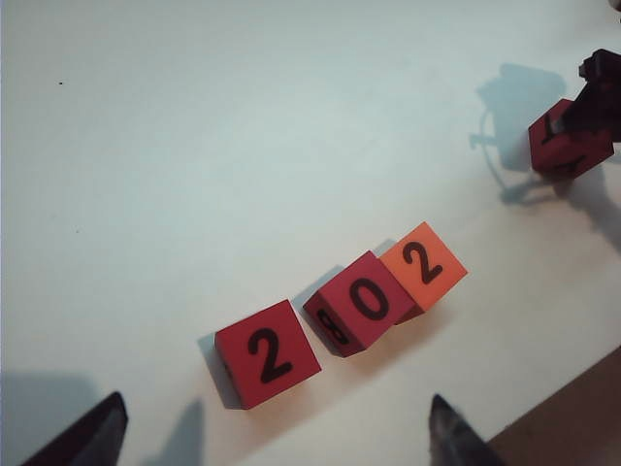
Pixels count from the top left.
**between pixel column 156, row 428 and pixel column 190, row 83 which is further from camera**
pixel column 190, row 83

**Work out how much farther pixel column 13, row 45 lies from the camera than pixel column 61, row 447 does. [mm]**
~287 mm

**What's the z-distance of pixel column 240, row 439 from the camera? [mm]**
~298 mm

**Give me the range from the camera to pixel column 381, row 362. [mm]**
~340 mm

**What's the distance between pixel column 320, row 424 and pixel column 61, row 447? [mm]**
~261 mm

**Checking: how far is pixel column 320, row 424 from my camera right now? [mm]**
~314 mm

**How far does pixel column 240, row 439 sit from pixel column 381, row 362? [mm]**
~117 mm

